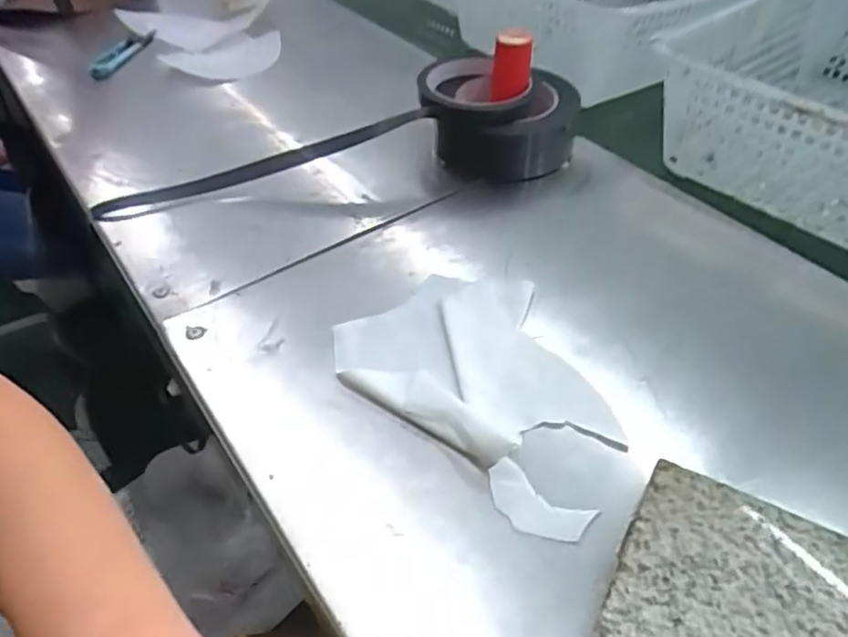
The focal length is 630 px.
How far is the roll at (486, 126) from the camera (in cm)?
56.2
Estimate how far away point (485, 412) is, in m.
0.374
